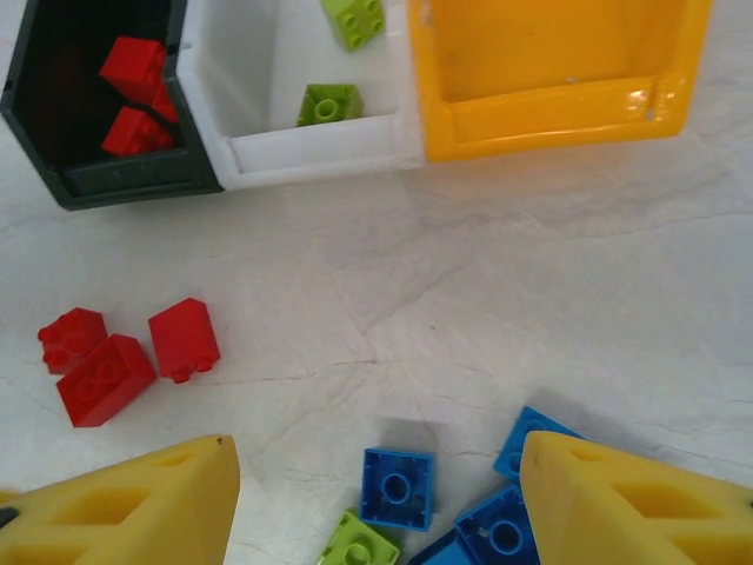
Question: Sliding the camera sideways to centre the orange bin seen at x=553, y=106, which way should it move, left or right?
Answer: Right.

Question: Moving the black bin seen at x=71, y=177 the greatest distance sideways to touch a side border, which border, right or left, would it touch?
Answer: Right.

